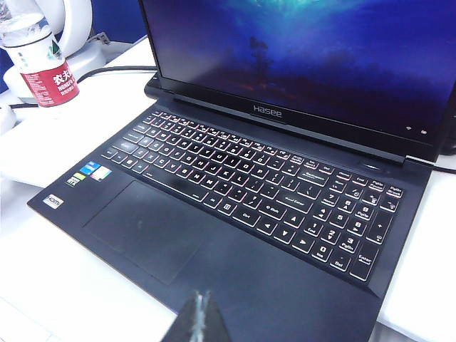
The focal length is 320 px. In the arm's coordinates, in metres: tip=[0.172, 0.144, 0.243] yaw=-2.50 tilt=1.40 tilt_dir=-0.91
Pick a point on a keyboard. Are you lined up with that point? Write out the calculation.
Keyboard: pixel (326, 214)
Spot straight below the gripper: below the image
Error right in the image ≈ 0.073 m
Error up in the image ≈ 0.150 m
Image right, in the arm's axes = (cos(yaw), sin(yaw)) = (cos(-2.50), sin(-2.50)) = (-0.801, -0.598)
Image up, in the arm's axes = (-sin(yaw), cos(yaw)) = (0.598, -0.801)
Move = error right · image right + error up · image up = 0.073 · (-0.801, -0.598) + 0.150 · (0.598, -0.801) = (0.031, -0.164) m
Goal = tip + move = (0.172, 0.144) + (0.031, -0.164) = (0.203, -0.020) m
Distance to move = √(0.031² + (-0.164)²) = 0.167 m
Lined up (within 0.02 m)? 0.167 ≥ 0.02, so no
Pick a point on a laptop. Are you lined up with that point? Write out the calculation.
Laptop: pixel (265, 188)
Spot straight below the gripper: below the image
Error right in the image ≈ 0.020 m
Error up in the image ≈ 0.187 m
Image right, in the arm's axes = (cos(yaw), sin(yaw)) = (cos(-2.50), sin(-2.50)) = (-0.801, -0.598)
Image up, in the arm's axes = (-sin(yaw), cos(yaw)) = (0.598, -0.801)
Move = error right · image right + error up · image up = 0.020 · (-0.801, -0.598) + 0.187 · (0.598, -0.801) = (0.096, -0.162) m
Goal = tip + move = (0.172, 0.144) + (0.096, -0.162) = (0.268, -0.018) m
Distance to move = √(0.096² + (-0.162)²) = 0.188 m
Lined up (within 0.02 m)? 0.188 ≥ 0.02, so no
